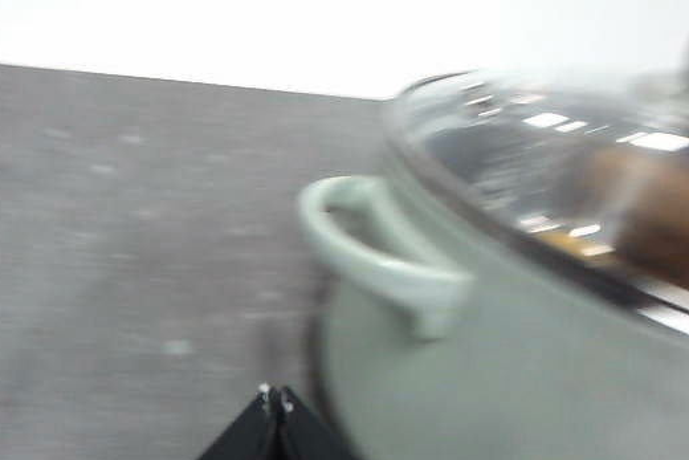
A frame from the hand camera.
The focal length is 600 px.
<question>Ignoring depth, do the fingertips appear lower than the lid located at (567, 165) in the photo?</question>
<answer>Yes.</answer>
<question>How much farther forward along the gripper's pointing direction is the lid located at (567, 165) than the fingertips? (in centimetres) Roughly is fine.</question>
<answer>I'd say 23 centimetres.</answer>
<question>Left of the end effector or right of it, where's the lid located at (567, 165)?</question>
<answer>Going by the photo, right.</answer>
